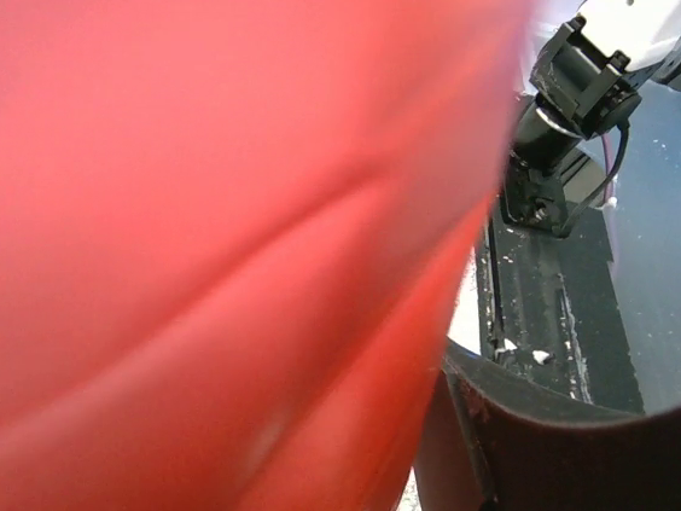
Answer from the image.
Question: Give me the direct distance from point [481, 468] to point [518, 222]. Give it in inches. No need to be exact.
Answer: ~17 inches

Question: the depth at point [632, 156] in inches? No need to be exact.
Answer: ~23 inches

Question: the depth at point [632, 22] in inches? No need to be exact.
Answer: ~14 inches

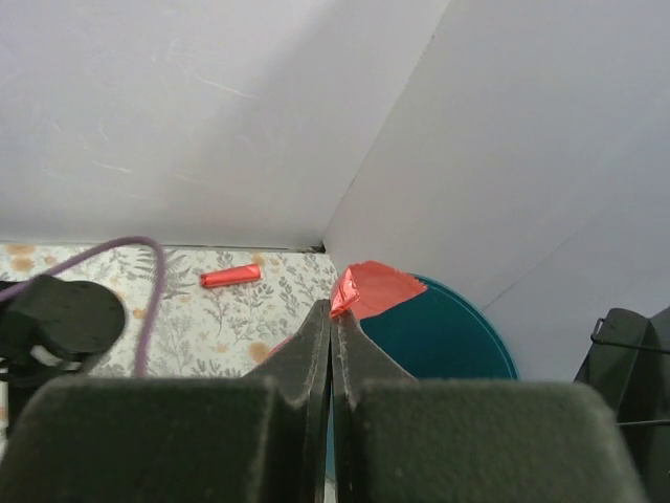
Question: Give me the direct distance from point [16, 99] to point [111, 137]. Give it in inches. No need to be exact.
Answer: ~5 inches

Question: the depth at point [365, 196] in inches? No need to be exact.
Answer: ~35 inches

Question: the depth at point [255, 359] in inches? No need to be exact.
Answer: ~28 inches

